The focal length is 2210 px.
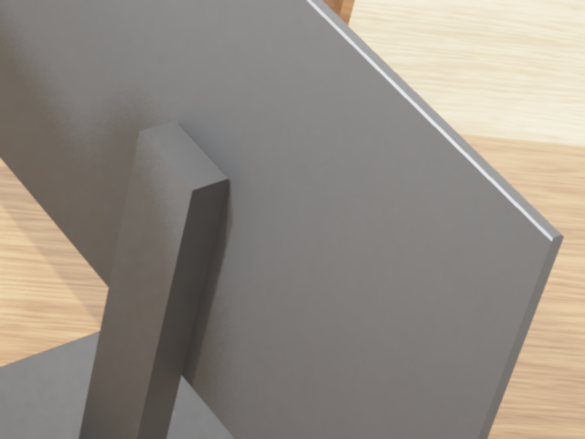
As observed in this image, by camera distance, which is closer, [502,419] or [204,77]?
[204,77]

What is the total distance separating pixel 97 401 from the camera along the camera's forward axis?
4.625ft

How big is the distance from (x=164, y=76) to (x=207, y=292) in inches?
5.20

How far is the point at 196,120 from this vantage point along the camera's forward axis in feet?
4.169

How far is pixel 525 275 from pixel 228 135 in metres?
0.244

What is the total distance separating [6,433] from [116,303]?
0.149 meters

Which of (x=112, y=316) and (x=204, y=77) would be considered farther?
(x=112, y=316)

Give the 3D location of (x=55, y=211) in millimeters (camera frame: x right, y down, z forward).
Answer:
(-155, -5, 1441)

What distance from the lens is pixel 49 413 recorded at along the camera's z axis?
4.800 feet

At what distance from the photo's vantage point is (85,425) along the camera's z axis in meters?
1.433

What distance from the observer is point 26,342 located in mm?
1521

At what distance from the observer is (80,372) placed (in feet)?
4.909

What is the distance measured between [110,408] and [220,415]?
91 mm

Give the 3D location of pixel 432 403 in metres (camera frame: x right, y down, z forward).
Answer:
(0.074, 0.097, 1.160)

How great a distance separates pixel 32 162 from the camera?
1448mm

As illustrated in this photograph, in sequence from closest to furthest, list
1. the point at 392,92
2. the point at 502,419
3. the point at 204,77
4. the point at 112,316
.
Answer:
the point at 392,92 → the point at 204,77 → the point at 112,316 → the point at 502,419

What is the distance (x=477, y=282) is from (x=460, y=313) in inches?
1.02

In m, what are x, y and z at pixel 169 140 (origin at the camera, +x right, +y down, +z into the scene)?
(-0.071, -0.046, 1.272)

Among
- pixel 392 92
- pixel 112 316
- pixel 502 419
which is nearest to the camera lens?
pixel 392 92

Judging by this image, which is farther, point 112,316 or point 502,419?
point 502,419

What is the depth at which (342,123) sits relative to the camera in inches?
45.49

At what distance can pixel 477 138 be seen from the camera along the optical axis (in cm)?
178.9

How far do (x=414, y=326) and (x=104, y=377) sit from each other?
30.3cm
